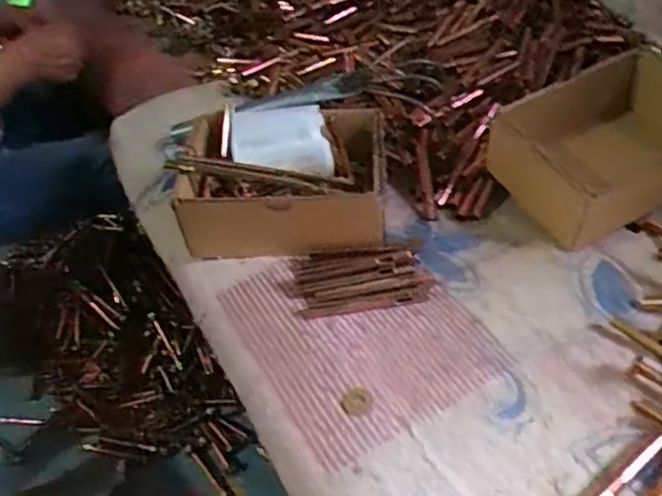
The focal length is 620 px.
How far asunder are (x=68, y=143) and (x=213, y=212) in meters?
0.464

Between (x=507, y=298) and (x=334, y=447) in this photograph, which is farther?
(x=507, y=298)

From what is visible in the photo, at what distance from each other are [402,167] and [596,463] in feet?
1.082

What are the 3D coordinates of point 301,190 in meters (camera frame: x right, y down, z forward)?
(-0.026, -0.049, 0.536)

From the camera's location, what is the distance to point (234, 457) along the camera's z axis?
3.199 feet

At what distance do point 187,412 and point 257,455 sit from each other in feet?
0.443

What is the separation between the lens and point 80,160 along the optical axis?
0.915 m

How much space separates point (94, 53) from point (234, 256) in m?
0.498

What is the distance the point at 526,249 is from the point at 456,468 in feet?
0.756

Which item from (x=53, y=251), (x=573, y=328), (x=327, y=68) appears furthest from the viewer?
(x=53, y=251)

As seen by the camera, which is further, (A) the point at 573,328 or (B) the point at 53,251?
(B) the point at 53,251

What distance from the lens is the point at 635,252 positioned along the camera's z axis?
1.840ft

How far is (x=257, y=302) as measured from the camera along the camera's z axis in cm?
54.1

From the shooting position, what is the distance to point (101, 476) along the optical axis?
0.940 metres

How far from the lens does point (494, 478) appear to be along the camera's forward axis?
0.412 metres

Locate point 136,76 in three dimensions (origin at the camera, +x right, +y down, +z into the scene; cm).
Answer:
(-27.3, -24.0, 87.8)

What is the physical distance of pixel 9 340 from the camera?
1113 mm

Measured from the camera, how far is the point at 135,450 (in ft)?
3.192

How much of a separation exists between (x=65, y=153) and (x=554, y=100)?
0.673 metres

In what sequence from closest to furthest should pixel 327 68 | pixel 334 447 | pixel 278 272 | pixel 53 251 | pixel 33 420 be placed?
pixel 334 447 → pixel 278 272 → pixel 327 68 → pixel 33 420 → pixel 53 251

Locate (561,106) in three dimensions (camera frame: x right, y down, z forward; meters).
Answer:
(0.222, -0.136, 0.600)

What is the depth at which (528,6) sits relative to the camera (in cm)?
73.2

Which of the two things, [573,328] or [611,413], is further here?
[573,328]
